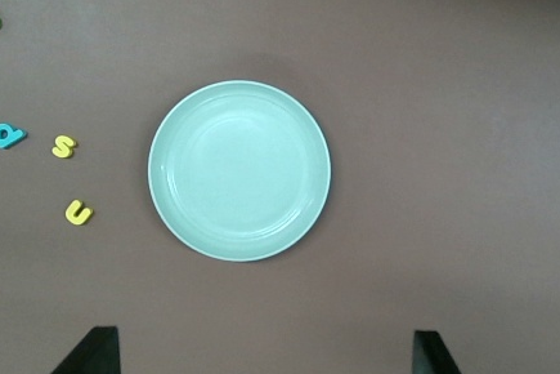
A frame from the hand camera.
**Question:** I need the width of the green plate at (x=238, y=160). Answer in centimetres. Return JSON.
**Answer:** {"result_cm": 19.8}

